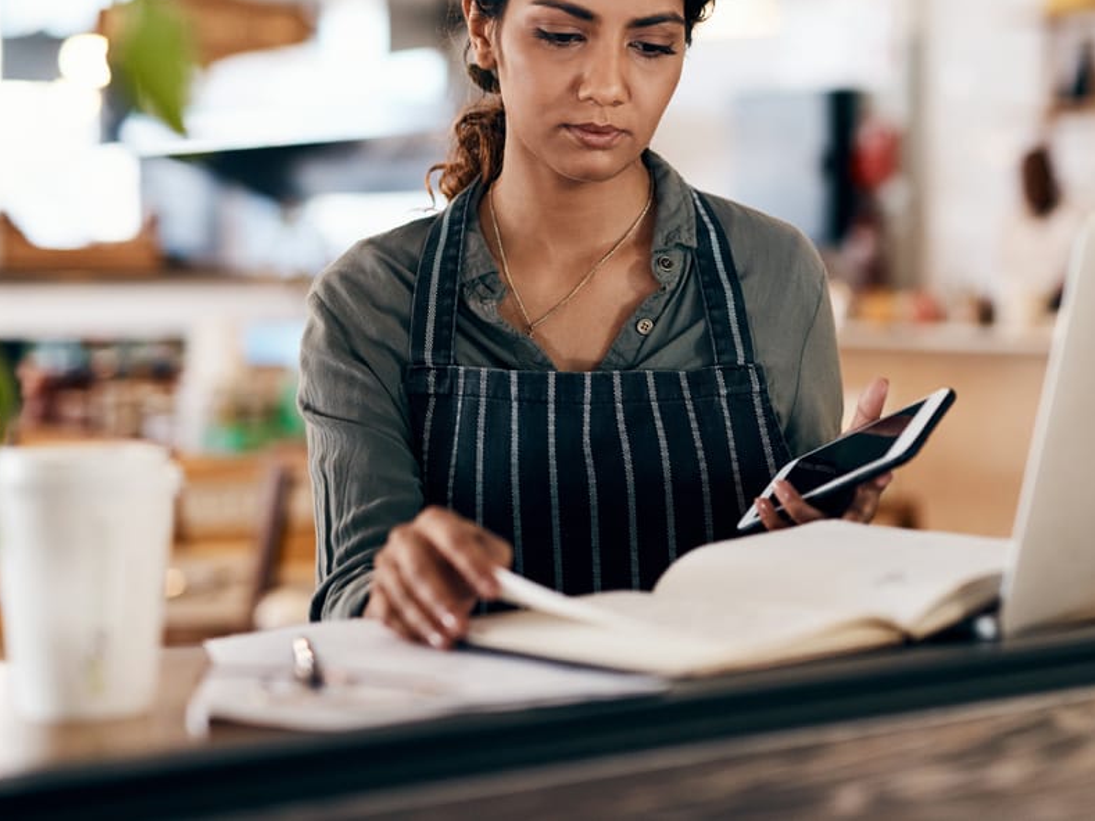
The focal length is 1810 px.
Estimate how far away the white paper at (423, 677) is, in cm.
106.8
